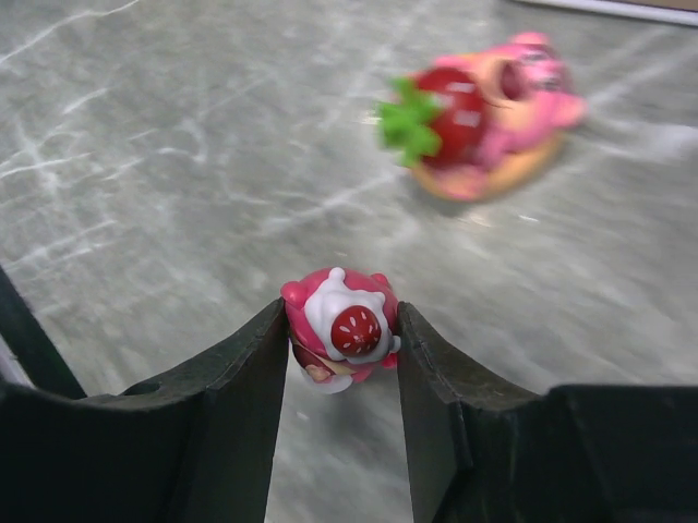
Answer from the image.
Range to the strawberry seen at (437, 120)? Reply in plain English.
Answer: Its depth is about 12.3 cm.
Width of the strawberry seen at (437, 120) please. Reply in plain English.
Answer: About 3.1 cm.
